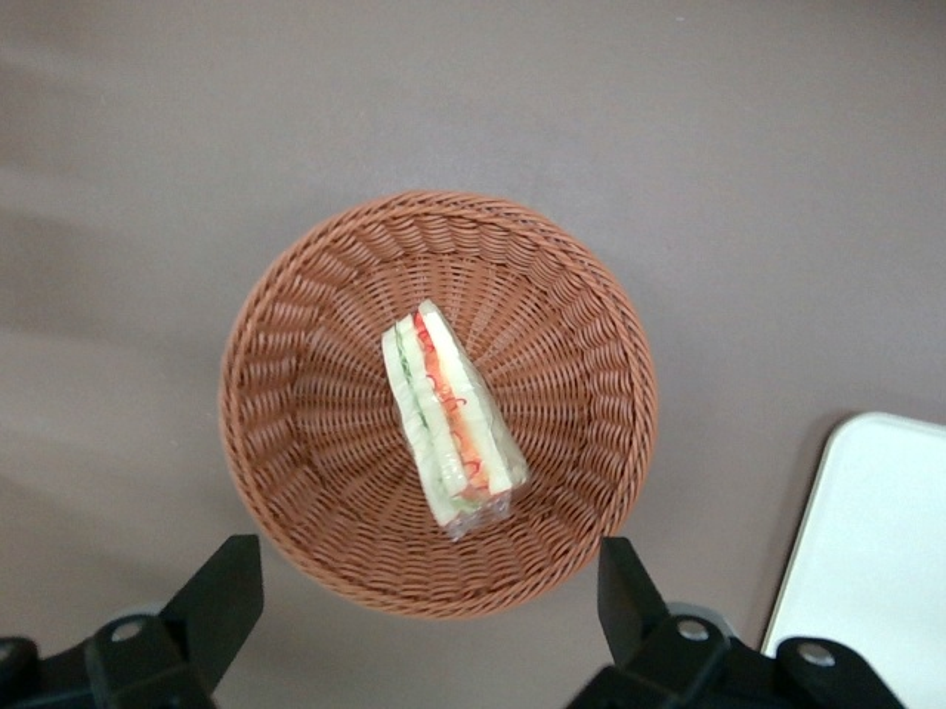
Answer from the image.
| distance, fingertips to the basket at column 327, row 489 | 29 cm |
| measured fingertip distance to the sandwich | 17 cm |
